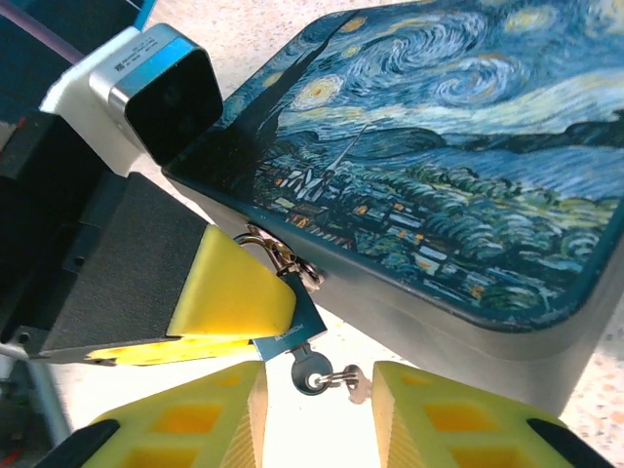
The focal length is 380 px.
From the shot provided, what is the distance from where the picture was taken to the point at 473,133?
10.3 centimetres

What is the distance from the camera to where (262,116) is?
6.20 inches

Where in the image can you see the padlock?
[290, 330]

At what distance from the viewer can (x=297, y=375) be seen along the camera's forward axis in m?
0.131

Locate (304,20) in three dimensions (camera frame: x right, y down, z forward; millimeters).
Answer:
(-8, -193, 337)

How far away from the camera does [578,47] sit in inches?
4.17

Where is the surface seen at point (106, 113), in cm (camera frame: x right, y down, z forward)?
(-8.2, -5.0, 15.1)

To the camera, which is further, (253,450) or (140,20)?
(140,20)

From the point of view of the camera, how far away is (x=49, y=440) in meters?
0.396

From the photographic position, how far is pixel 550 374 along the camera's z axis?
90 millimetres

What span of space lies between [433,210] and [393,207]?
0.42 inches

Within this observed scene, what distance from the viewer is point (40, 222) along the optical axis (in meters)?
0.115

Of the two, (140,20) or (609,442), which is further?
(140,20)

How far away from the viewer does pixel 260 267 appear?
12.4 cm

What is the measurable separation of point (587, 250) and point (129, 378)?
374 millimetres

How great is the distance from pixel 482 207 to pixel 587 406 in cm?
11.9

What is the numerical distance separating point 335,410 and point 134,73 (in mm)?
193

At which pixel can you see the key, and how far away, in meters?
(310, 372), 0.131 meters
